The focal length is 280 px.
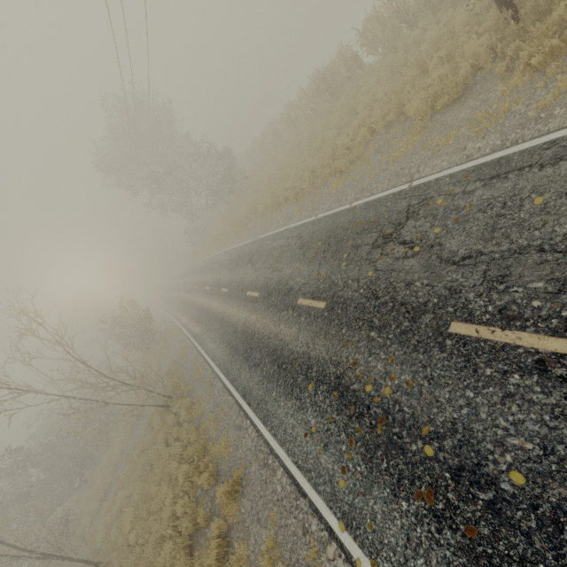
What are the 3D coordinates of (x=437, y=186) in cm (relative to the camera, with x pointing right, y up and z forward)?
(348, 220, 642)

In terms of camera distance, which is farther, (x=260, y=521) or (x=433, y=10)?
(x=433, y=10)

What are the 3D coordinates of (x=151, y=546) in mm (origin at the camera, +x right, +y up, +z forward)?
(-4252, -8433, 9102)

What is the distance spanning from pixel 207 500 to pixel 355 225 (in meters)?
9.21

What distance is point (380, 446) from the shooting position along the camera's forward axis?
14.9ft

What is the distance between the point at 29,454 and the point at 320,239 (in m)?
26.2

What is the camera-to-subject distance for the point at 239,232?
75.3 ft

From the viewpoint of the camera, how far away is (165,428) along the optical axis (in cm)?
1343

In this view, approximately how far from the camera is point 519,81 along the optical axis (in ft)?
19.8

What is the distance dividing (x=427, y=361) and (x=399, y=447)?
139 cm

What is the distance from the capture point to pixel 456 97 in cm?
775

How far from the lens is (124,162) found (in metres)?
28.1

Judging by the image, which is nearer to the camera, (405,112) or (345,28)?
(405,112)

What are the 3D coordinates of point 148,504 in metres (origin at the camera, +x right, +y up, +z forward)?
(-5.39, -8.82, 11.31)

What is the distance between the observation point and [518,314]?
3.79m

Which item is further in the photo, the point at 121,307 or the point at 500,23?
the point at 121,307

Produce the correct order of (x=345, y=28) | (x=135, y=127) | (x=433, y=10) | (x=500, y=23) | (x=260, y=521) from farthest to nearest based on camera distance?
1. (x=345, y=28)
2. (x=135, y=127)
3. (x=433, y=10)
4. (x=500, y=23)
5. (x=260, y=521)

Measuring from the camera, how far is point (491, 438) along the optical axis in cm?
342

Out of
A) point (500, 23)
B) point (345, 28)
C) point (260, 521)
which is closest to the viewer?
point (260, 521)

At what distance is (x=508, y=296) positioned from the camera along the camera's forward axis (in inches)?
158

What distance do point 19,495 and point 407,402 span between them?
2820cm
